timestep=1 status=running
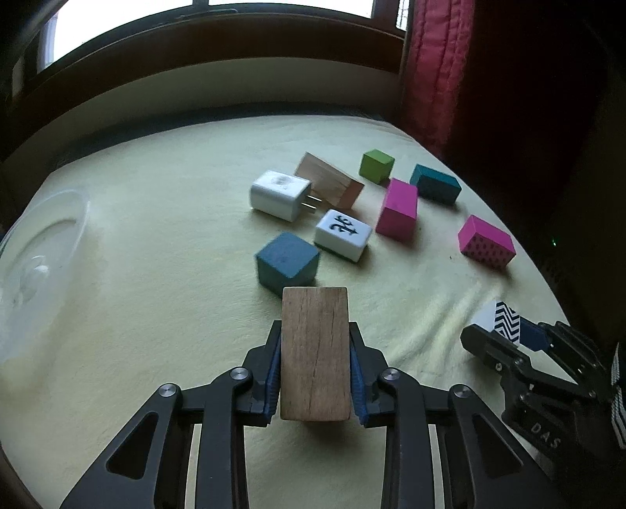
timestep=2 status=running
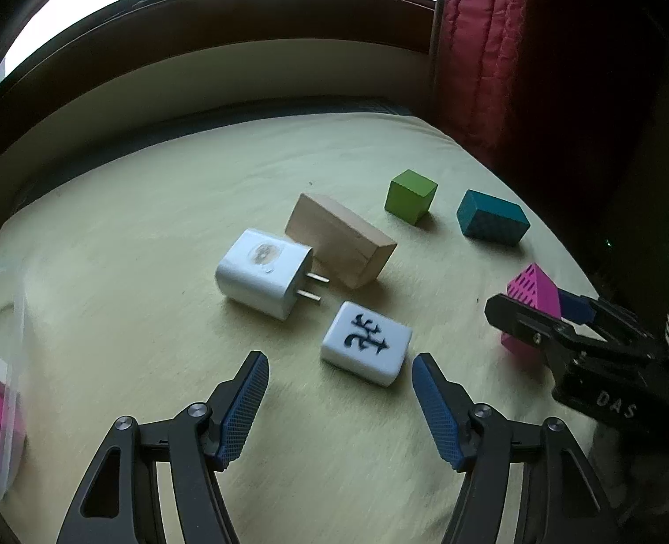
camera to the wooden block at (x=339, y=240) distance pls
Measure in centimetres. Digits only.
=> 15.2
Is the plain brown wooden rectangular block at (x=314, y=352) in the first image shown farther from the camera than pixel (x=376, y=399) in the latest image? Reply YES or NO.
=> NO
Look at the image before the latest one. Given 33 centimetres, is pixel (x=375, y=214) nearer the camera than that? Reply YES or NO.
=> YES
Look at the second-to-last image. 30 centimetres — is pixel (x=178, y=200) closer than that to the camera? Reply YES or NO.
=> YES
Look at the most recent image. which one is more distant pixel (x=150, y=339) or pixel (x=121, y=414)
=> pixel (x=150, y=339)
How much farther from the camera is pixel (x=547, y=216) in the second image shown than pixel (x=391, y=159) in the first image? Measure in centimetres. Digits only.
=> 6.4
